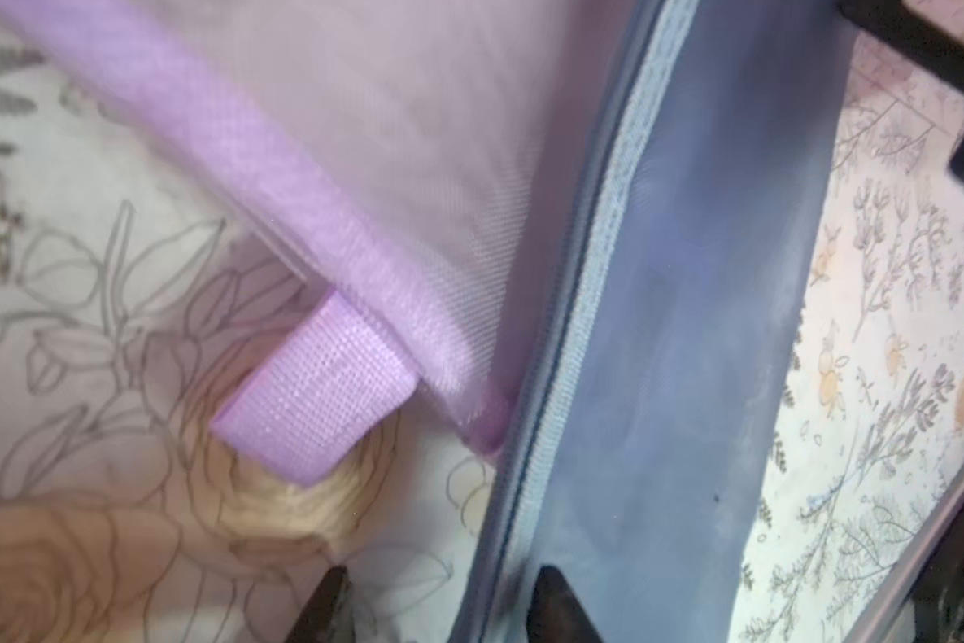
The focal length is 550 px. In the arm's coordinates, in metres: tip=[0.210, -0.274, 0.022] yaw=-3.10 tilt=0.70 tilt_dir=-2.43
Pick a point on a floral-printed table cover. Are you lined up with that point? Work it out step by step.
Floral-printed table cover: at (936, 301)
Going straight down, the gripper lands at: (450, 586)
Gap right in the picture ≈ 0.271 m
Gap up in the picture ≈ 0.031 m
Picture right, in the arm's axes = (cos(yaw), sin(yaw)) = (cos(-3.10), sin(-3.10)) = (-0.999, -0.042)
Picture up, in the arm's axes = (-sin(yaw), cos(yaw)) = (0.042, -0.999)
Move = gap right * picture right + gap up * picture up = 0.271 * (-0.999, -0.042) + 0.031 * (0.042, -0.999) = (-0.269, -0.042) m
Goal = tip + move = (0.210, -0.274) + (-0.269, -0.042) = (-0.059, -0.316) m
Length of the move = sqrt((-0.269)^2 + (-0.042)^2) = 0.272 m
Lined up (within 0.02 m)? 0.272 >= 0.02, so no
